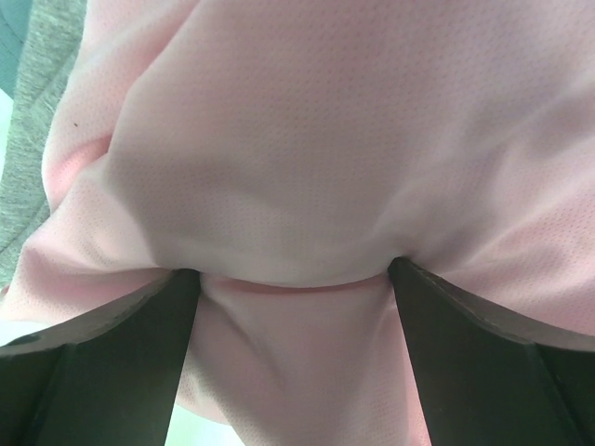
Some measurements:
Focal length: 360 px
Measure how far the pink shirt located at (x=297, y=139) and the spot at (x=538, y=278) are from each other. Use centimeters.
Answer: 10.4
If I'm looking through this camera, how far away is the pink shirt located at (x=297, y=139)? Use centimeters.
Answer: 9.9
Next: the spot at (x=357, y=425) or the spot at (x=135, y=207), which is closer to the camera?
Answer: spot at (x=135, y=207)
Estimate how far from the lens the spot at (x=404, y=25) is. Use centimeters.
Answer: 8.5
Report the depth value at the spot at (x=538, y=278). Use centimeters.
Answer: 13.3
Along the viewing direction, how far away is the spot at (x=542, y=14)? Use centimeters.
Answer: 8.5
How far is the spot at (x=143, y=83) away from the spot at (x=404, y=25)? Use centimeters.
Answer: 6.8
Check whether the distance from the camera to the spot at (x=366, y=336) is below 10 cm. Yes or no?
Answer: no
